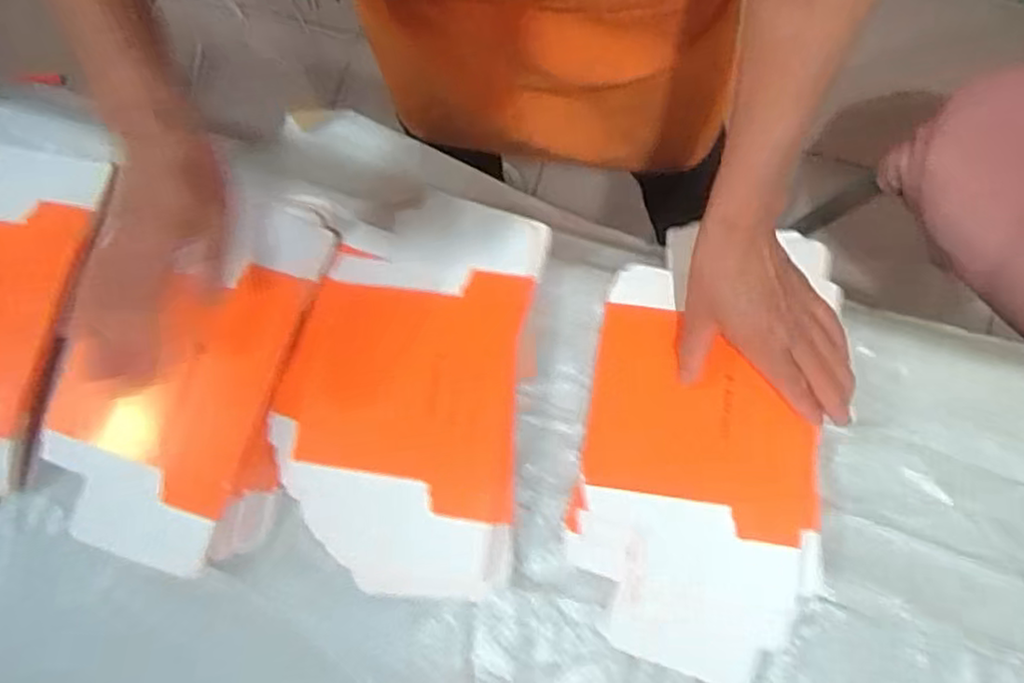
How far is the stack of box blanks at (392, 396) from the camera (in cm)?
46.4
